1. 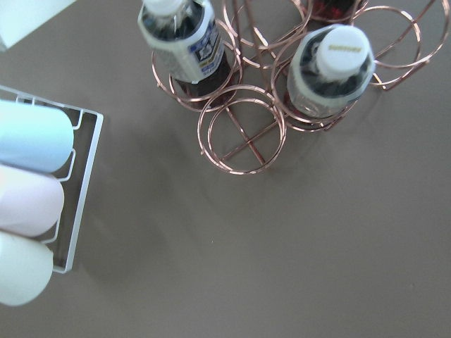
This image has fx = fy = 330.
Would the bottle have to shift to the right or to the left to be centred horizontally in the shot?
left

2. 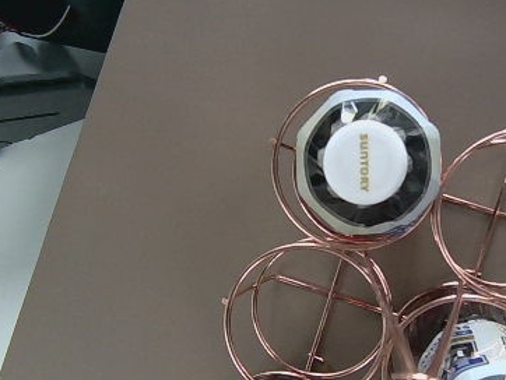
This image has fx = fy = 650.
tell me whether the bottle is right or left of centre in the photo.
right

